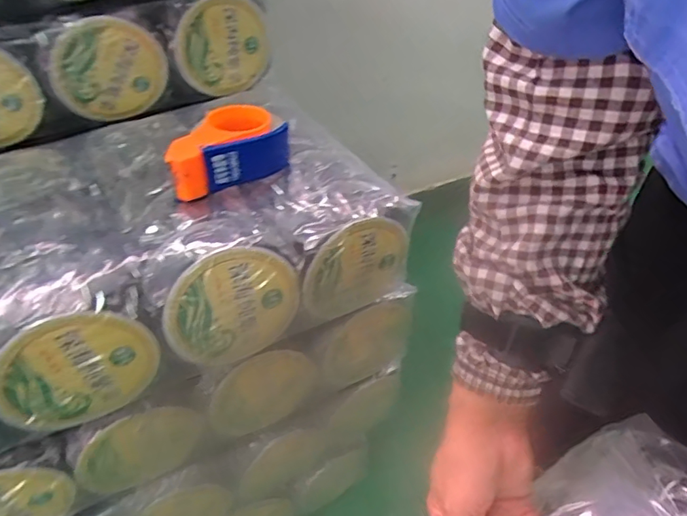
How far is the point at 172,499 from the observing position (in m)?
0.74

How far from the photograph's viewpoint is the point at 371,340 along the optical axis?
30.62 inches

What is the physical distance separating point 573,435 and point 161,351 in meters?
0.48

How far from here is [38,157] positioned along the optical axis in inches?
27.20

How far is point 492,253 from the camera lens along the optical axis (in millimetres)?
332

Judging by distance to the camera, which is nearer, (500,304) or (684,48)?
(684,48)

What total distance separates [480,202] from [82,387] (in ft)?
1.48

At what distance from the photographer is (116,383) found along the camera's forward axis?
552mm

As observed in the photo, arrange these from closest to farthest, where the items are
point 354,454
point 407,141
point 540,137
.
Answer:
point 540,137, point 354,454, point 407,141

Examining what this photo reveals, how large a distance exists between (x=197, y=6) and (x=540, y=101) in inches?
25.26

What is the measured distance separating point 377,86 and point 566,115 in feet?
4.04

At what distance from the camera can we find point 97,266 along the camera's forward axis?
1.801 feet

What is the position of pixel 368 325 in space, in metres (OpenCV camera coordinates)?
(0.036, 0.099, 0.747)

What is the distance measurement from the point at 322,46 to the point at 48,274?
832 mm

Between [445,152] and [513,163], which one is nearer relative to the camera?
[513,163]

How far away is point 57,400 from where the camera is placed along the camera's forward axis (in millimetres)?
524

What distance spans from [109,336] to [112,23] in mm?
467

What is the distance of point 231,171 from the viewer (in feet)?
1.98

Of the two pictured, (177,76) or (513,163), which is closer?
(513,163)

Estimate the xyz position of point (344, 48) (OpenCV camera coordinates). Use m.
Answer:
(0.002, -0.514, 1.252)

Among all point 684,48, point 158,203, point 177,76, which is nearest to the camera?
point 684,48

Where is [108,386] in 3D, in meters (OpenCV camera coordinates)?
(-0.253, 0.138, 0.549)

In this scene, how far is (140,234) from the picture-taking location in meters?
0.57
